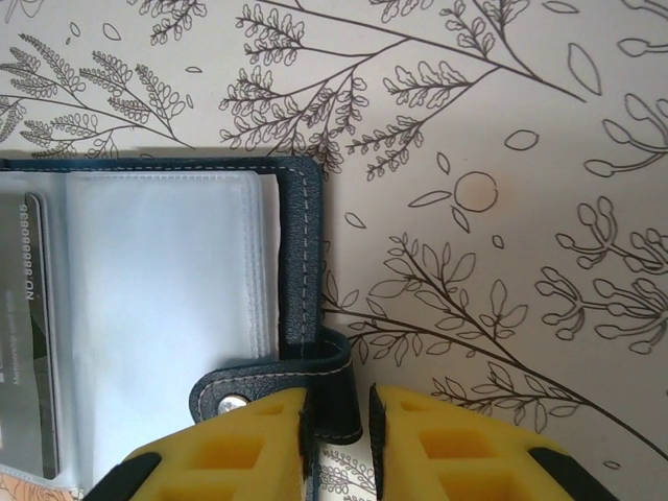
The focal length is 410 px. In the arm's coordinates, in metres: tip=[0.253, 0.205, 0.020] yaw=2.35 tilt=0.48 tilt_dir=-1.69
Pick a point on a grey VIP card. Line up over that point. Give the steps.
Grey VIP card: pixel (28, 448)
Going straight down, the gripper lands at: (342, 405)
Error right in the image ≈ -0.100 m
Error up in the image ≈ -0.025 m
Image right, in the arm's axes = (cos(yaw), sin(yaw)) = (cos(2.35), sin(2.35)) = (-0.703, 0.711)
Image up, in the arm's axes = (-sin(yaw), cos(yaw)) = (-0.711, -0.703)
Move = error right × image right + error up × image up = -0.100 × (-0.703, 0.711) + (-0.025) × (-0.711, -0.703) = (0.088, -0.054) m
Target = tip + move = (0.253, 0.205) + (0.088, -0.054) = (0.341, 0.151) m
Distance to move = √(0.088² + (-0.054)²) = 0.103 m
Lined up already (within 0.02 m)? 0.103 ≥ 0.02, so no
